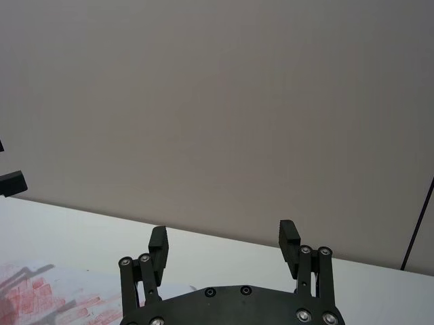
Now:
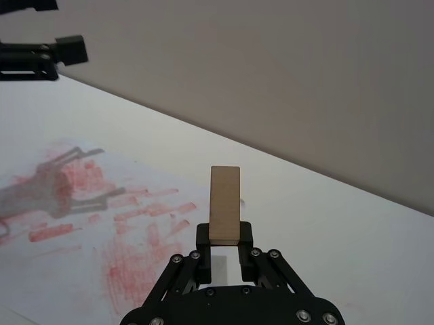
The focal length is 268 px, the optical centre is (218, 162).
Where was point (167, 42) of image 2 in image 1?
[111, 156]
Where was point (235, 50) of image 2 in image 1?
[169, 153]
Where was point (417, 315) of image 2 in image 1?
out of view
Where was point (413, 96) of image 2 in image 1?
[315, 166]
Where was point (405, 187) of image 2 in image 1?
[341, 242]
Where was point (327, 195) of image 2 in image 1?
[274, 265]
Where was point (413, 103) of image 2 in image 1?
[317, 171]
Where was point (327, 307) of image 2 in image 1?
on the gripper
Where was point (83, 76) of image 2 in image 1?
[35, 196]
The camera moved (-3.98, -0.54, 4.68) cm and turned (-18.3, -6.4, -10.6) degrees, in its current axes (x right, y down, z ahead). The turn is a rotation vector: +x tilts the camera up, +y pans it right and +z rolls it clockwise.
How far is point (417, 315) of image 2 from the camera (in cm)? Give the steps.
In image 1: out of view, so can't triangulate
Depth by eye ~ 26.9 cm
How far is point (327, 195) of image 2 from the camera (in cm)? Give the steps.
In image 1: (274, 265)
Lens distortion: small
Without the rotation = (274, 265) rotated by (18.3, 6.4, 10.6) degrees = (289, 187)
Disparity in x = 289 - 327 = -38 px
Pixels from centre = 289 - 218 = 71 px
Depth = (focal length * move right - pixels from centre * move ahead) / disparity = (268 * (-3.98) - 71 * 4.68) / (-38) = (-1066.64 - 332.28) / (-38) = -1398.92 / (-38) = 36.8 cm
